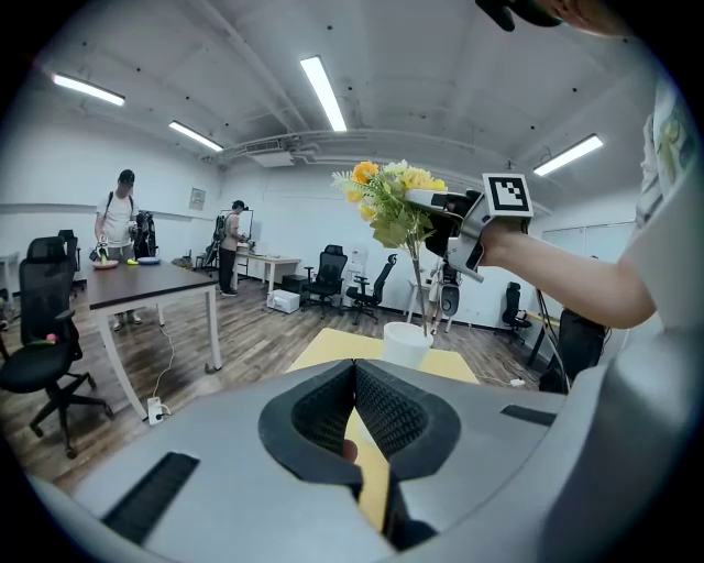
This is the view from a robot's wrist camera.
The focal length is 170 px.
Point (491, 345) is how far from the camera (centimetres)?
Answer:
248.5 cm.
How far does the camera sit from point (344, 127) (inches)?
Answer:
79.0 in.
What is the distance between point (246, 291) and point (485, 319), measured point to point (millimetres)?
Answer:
5488 mm.
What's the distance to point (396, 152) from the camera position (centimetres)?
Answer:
304.5 cm.
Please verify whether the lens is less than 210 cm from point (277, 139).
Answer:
No.
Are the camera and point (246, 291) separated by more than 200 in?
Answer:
No.
